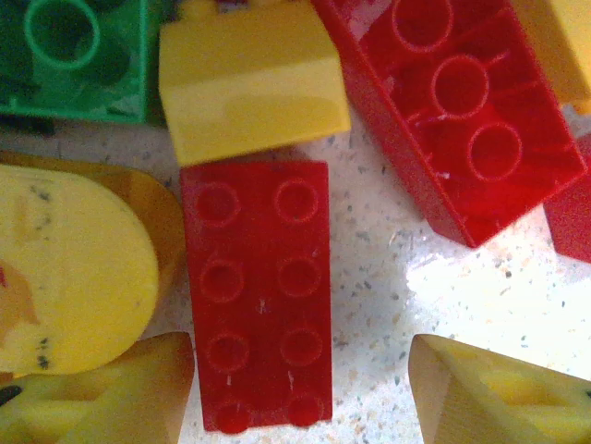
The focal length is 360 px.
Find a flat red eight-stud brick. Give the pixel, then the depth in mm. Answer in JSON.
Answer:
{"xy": [259, 297], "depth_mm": 80}

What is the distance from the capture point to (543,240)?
0.106 m

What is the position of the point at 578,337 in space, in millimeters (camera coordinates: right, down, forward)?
(90, 37, 113)

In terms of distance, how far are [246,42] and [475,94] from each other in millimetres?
49

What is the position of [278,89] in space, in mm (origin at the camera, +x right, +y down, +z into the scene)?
(-3, -23, 62)

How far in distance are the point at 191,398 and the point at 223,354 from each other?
36 millimetres

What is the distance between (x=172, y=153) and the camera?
92mm

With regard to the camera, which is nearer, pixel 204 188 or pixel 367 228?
pixel 204 188

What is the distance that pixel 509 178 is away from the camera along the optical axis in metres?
0.086

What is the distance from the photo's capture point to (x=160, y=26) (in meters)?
0.071

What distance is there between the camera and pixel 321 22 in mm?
68

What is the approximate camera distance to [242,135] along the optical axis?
0.206ft

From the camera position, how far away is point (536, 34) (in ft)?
0.228

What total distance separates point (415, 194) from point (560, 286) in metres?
0.059

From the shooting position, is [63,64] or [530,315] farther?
[530,315]

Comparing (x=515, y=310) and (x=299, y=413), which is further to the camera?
(x=515, y=310)

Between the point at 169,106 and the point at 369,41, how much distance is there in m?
0.047

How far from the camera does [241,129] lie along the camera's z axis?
6.3 cm
